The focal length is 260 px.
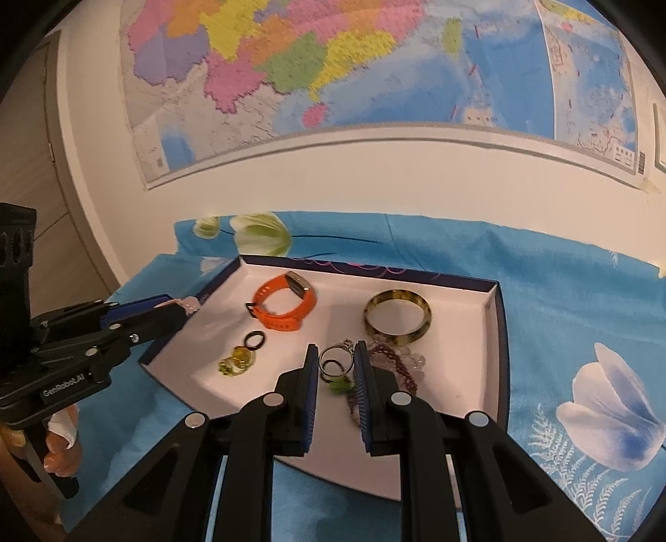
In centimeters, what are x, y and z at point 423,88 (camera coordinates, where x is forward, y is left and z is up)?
(19.1, -9.1, 20.5)

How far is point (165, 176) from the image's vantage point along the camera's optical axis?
43.0cm

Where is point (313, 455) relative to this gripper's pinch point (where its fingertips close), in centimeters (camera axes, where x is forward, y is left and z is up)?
(1.3, 1.5, -7.4)

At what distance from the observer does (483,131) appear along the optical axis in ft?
0.64

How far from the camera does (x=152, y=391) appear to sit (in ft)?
0.64

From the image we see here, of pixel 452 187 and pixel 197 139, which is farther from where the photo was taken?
pixel 197 139

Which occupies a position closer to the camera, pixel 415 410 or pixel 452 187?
pixel 415 410

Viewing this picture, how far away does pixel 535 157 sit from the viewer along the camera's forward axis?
0.590ft

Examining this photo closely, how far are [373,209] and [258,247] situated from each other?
194mm

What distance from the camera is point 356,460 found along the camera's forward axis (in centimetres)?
13.6

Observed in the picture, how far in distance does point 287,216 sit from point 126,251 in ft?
3.05

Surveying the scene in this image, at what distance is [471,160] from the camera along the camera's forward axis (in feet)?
0.72

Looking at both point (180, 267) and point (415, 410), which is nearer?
point (415, 410)

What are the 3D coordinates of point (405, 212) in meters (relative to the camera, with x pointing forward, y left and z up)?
(0.292, -0.086, 0.091)

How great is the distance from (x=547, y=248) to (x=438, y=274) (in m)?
0.15

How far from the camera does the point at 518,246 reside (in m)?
0.23

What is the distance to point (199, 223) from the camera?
44.1cm

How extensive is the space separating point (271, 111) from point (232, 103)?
7.3cm

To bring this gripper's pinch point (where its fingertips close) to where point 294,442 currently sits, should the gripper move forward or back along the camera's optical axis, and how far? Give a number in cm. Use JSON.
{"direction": "back", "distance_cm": 6.3}

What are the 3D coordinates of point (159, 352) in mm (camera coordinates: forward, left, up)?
(210, 179, -65)

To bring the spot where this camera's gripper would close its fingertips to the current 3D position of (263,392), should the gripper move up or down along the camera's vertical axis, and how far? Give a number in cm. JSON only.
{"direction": "down", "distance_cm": 4.6}

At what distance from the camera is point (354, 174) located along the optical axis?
0.950 ft

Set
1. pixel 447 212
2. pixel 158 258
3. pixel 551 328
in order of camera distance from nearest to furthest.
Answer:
pixel 551 328, pixel 447 212, pixel 158 258

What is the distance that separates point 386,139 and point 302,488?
326 millimetres

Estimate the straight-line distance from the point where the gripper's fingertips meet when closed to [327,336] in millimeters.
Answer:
94

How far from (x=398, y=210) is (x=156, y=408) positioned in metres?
0.34

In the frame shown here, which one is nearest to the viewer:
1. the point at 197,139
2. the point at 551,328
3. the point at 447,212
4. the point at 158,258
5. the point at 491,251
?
the point at 551,328
